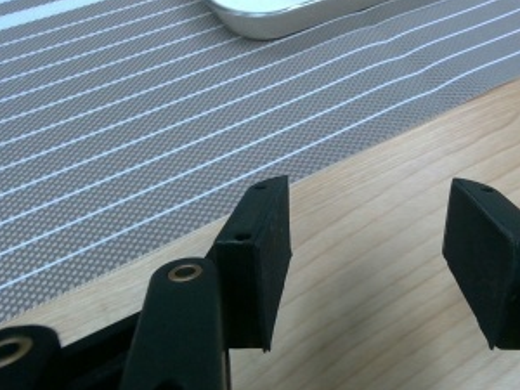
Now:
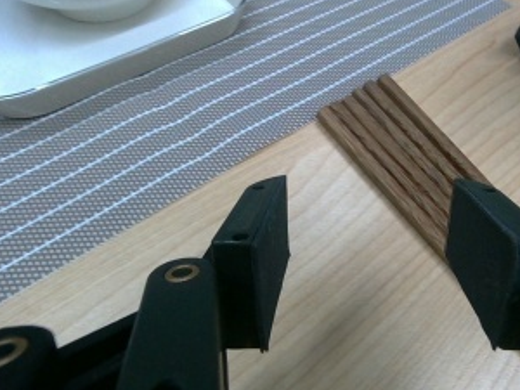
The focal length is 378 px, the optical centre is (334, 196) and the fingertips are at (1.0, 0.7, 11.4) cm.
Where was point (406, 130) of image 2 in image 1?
out of view
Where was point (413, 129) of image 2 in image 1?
out of view
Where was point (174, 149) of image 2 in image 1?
[395, 85]
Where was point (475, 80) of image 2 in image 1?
out of view
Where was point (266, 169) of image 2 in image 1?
[492, 111]
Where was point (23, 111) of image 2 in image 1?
[263, 33]
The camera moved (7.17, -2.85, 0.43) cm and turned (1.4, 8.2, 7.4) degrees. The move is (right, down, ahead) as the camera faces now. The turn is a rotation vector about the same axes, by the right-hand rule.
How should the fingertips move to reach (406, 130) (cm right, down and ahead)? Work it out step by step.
Same point in image 1: out of view, so can't triangulate
Depth ≈ 18.2 cm
Right of the camera = (x - centre x) · depth / focal length = (406 - 334) · 18.2 / 378 = 3.5 cm
Down from the camera = (y - centre y) · depth / focal length = (130 - 196) · 18.2 / 378 = -3.2 cm
From the fingertips = (right, down, depth) - fingertips = (3.5, -3.2, 18.2) - (1.0, 0.7, 11.4) = (2.5, -3.9, 6.8) cm
Would closing now pinch that exact spot? no
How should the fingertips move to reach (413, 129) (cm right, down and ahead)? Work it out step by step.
Same point in image 1: out of view, so can't triangulate
Depth ≈ 18.3 cm
Right of the camera = (x - centre x) · depth / focal length = (413 - 334) · 18.3 / 378 = 3.8 cm
Down from the camera = (y - centre y) · depth / focal length = (129 - 196) · 18.3 / 378 = -3.2 cm
From the fingertips = (right, down, depth) - fingertips = (3.8, -3.2, 18.3) - (1.0, 0.7, 11.4) = (2.8, -3.9, 6.9) cm
Would closing now pinch that exact spot? no
